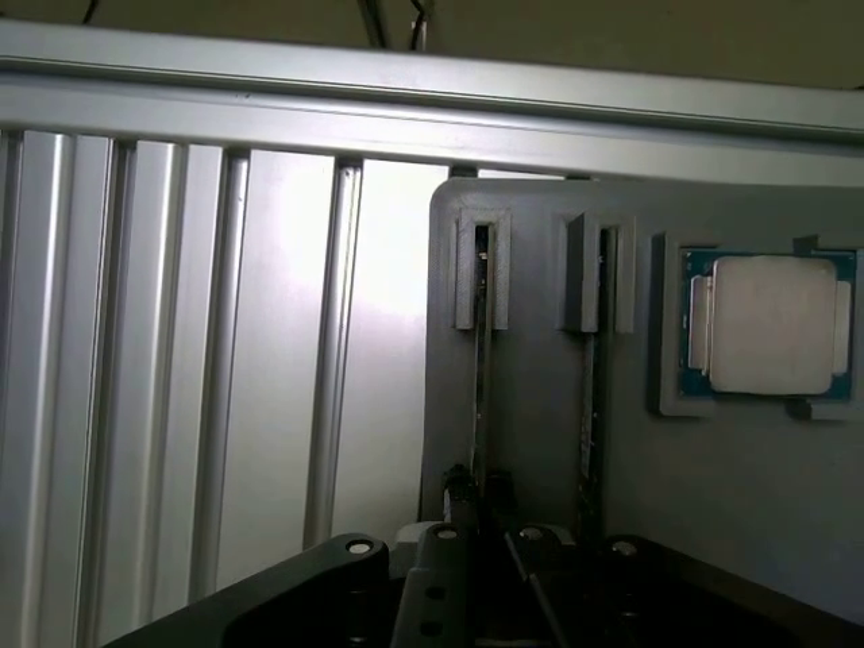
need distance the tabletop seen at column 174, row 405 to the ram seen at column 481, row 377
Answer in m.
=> 0.108m
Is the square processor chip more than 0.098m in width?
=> no
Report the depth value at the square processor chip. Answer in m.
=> 0.159m
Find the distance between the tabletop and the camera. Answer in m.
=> 0.186m
